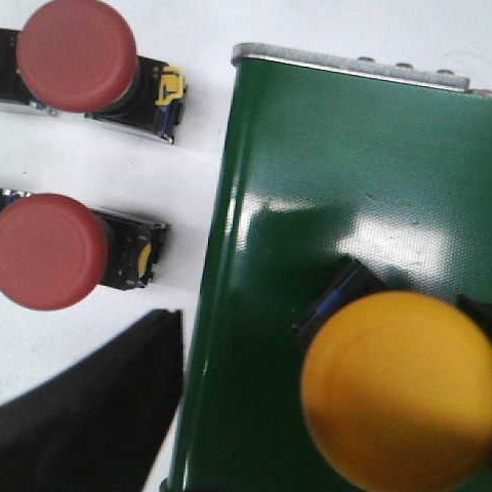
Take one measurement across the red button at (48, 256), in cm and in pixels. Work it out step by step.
Physical size ≈ 3.7 cm
Edge pixels: (48, 194), (48, 309)
Size in the image = 309 - 194 = 115 px
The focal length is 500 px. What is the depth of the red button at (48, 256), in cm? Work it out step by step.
Distance from the camera = focal length · physical size / size in the image = 500 · 3.7 / 115 = 16.1 cm
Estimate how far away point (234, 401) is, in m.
0.168
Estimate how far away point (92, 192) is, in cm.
23.7
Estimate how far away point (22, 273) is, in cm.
16.2
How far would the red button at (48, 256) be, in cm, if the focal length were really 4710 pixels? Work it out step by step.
Distance from the camera = focal length · physical size / size in the image = 4710 · 3.7 / 115 = 151.5 cm
